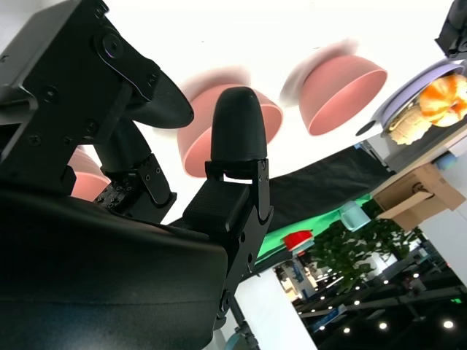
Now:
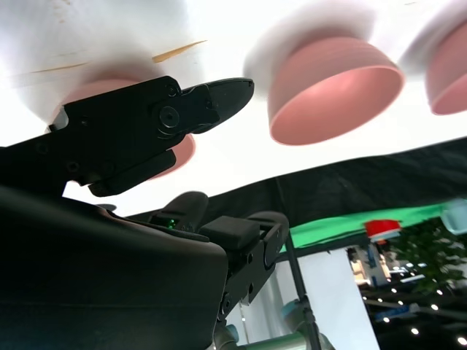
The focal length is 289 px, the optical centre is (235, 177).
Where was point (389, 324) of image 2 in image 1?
[325, 331]
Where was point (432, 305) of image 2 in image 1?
[355, 302]
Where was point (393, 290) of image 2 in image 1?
[322, 298]
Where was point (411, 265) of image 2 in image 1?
[331, 269]
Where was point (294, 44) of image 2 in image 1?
[192, 91]
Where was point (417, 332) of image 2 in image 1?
[348, 331]
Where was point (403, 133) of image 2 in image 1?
[296, 154]
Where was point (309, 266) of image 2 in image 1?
[243, 292]
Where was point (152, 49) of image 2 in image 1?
hidden
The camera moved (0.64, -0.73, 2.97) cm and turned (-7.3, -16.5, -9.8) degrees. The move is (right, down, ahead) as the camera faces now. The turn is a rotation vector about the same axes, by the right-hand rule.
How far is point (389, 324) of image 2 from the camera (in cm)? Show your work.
Match in image 1: (325, 331)
Lens distortion: small
Corrected for the turn = (325, 331) rotated by (7.3, 16.5, 9.8) degrees = (390, 323)
Parallax in x = 390 − 389 = 1 px, too small to triangulate
Depth ≈ 468.9 cm
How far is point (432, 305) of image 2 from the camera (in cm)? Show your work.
Match in image 1: (355, 302)
Lens distortion: small
Corrected for the turn = (355, 302) rotated by (7.3, 16.5, 9.8) degrees = (434, 305)
Parallax in x = 434 − 432 = 2 px, too small to triangulate
Depth ≈ 434.3 cm
